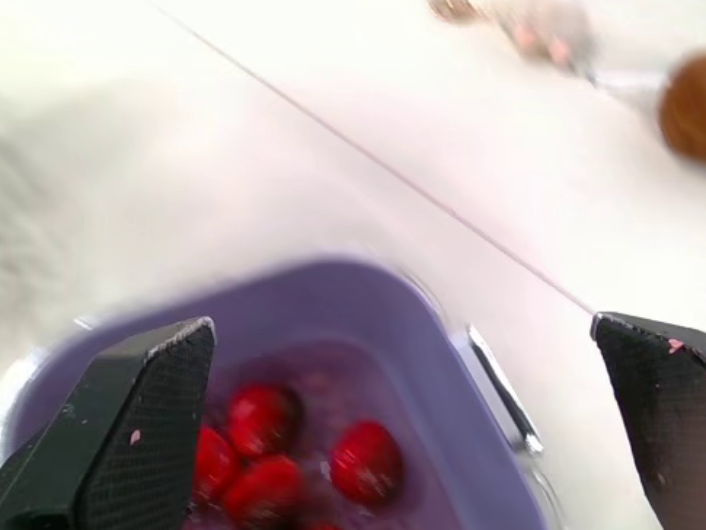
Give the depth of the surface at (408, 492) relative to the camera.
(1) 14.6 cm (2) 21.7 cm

(2)

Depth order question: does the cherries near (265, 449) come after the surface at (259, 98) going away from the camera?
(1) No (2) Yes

(1)

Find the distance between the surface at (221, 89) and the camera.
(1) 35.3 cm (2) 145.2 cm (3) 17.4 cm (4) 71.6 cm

(1)

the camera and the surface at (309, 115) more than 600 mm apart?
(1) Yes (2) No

(2)

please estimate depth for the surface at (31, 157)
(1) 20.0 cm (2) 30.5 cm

(2)

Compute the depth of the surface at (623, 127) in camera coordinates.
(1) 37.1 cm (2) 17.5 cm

(1)

